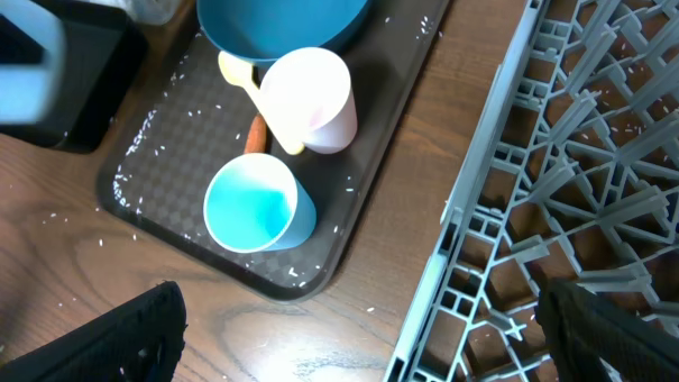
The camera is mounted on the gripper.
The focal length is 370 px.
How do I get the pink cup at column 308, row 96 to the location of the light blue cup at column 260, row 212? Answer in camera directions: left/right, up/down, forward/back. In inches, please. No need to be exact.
2 inches to the left / 4 inches down / 0 inches forward
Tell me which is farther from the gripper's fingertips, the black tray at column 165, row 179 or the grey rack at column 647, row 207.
The black tray
